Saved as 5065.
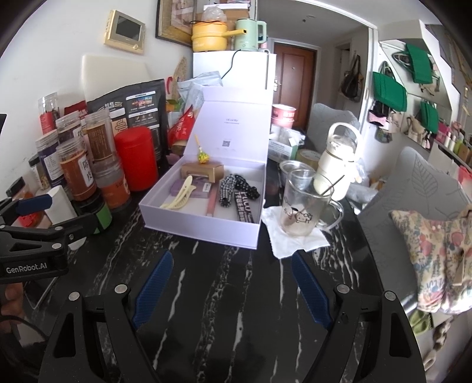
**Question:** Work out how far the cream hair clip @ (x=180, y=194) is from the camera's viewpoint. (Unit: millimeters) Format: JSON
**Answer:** {"estimate_mm": 381}

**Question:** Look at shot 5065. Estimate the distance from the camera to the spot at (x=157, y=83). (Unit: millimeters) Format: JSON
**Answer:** {"estimate_mm": 402}

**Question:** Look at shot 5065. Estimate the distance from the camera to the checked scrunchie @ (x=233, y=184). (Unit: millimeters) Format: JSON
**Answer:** {"estimate_mm": 424}

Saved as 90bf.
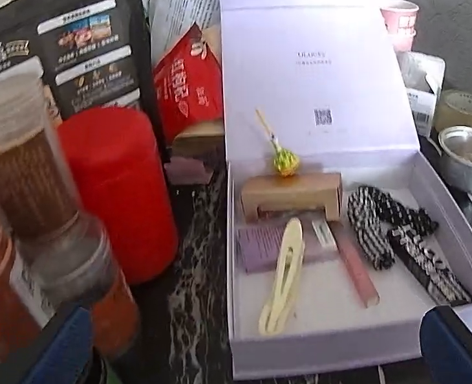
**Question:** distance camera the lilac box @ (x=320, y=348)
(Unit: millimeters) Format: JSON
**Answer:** {"estimate_mm": 267}

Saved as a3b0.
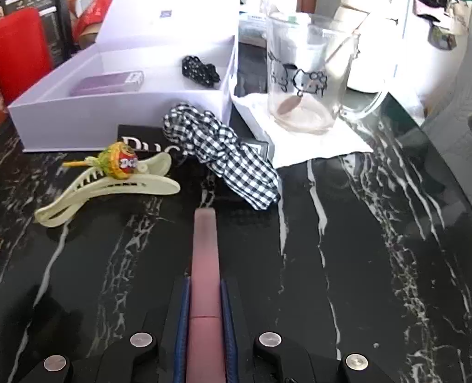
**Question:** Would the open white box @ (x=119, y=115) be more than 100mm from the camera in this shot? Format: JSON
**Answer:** {"estimate": true}

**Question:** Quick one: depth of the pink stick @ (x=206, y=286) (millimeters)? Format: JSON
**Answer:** {"estimate_mm": 114}

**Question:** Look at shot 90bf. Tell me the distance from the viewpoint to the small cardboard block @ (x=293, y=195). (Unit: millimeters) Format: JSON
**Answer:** {"estimate_mm": 387}

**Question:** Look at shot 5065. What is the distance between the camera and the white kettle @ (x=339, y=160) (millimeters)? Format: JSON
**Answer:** {"estimate_mm": 353}

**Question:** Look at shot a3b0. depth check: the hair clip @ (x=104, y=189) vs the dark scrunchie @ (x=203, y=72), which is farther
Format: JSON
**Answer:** {"estimate": "dark scrunchie"}

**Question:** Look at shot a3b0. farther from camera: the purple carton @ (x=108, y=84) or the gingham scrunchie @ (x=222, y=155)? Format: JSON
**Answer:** {"estimate": "purple carton"}

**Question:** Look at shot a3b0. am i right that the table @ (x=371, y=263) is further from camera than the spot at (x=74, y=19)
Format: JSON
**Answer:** {"estimate": false}

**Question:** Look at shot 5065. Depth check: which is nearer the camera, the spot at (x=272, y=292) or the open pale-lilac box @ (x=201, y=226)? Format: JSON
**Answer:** {"estimate": "spot at (x=272, y=292)"}

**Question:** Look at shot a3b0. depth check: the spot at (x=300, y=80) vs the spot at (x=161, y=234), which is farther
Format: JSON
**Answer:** {"estimate": "spot at (x=300, y=80)"}

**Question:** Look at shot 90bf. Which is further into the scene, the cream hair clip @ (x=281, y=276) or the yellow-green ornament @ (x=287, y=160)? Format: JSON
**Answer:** {"estimate": "yellow-green ornament"}

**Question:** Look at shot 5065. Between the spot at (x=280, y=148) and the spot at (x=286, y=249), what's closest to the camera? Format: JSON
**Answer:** {"estimate": "spot at (x=286, y=249)"}

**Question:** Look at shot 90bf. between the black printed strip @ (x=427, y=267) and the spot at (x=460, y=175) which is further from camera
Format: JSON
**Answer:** {"estimate": "spot at (x=460, y=175)"}

